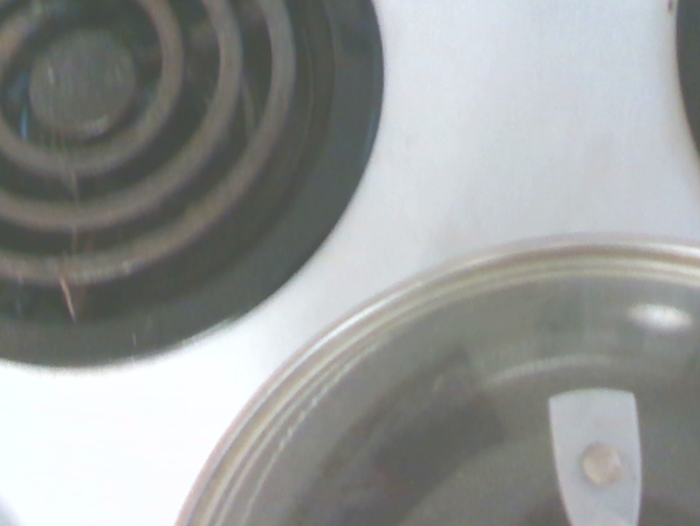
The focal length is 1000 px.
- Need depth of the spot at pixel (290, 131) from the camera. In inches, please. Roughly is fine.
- 12 in
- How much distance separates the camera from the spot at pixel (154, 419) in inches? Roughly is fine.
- 12 in
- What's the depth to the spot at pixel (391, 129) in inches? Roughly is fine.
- 12 in
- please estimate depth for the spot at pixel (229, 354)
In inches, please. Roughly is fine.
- 12 in
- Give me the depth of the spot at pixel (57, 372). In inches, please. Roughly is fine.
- 12 in
